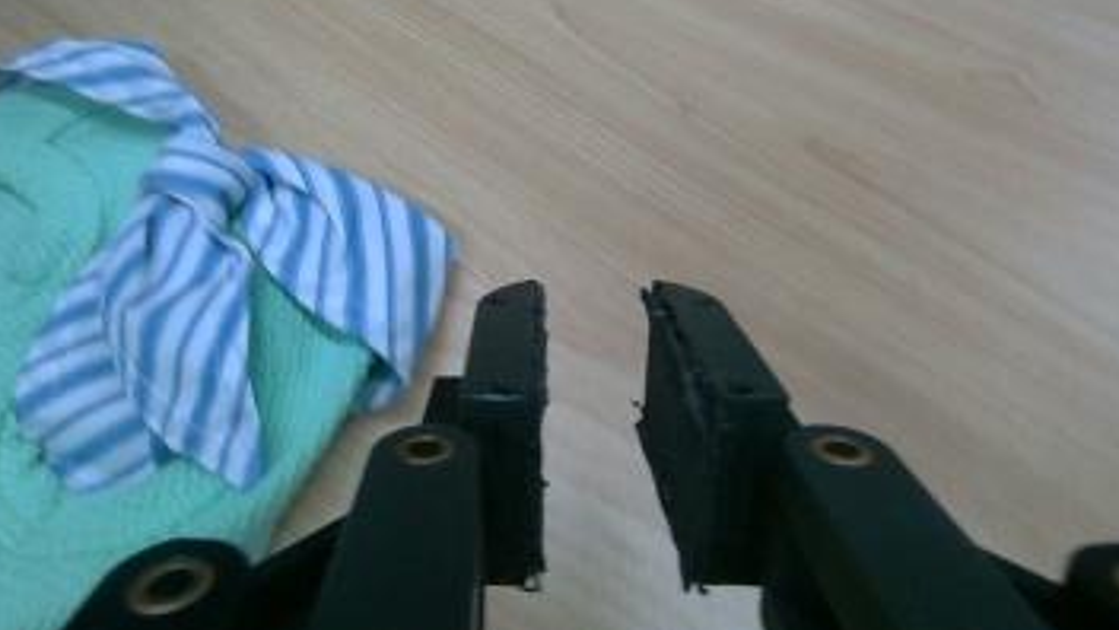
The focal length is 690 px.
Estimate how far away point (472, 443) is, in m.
0.069
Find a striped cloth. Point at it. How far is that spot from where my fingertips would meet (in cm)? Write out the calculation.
Where the fingertips would meet: pixel (590, 335), depth ≈ 11.2 cm
Striped cloth: pixel (131, 383), depth ≈ 14.6 cm
Forward = object depth − fingertip depth = 14.6 − 11.2 = 3.4 cm
Right of the fingertips ≈ -9.5 cm
Down from the fingertips ≈ 1.2 cm
Straight-line distance = √(forward² + right² + down²) = √(3.4² + (-9.5)² + 1.2²) = 10.2 cm
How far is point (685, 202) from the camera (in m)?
0.188
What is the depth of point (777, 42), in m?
0.217
